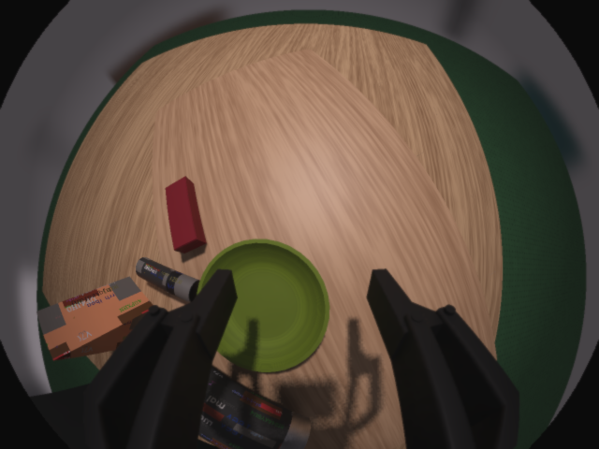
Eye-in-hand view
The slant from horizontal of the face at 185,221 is 0 degrees.
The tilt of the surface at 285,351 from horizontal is 42 degrees.
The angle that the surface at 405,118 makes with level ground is 0 degrees.
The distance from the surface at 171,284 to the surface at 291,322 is 100 mm.
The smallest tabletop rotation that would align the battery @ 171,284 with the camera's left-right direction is 12 degrees.
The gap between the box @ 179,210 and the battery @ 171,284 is 16 mm.
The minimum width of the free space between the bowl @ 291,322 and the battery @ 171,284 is 6 mm.
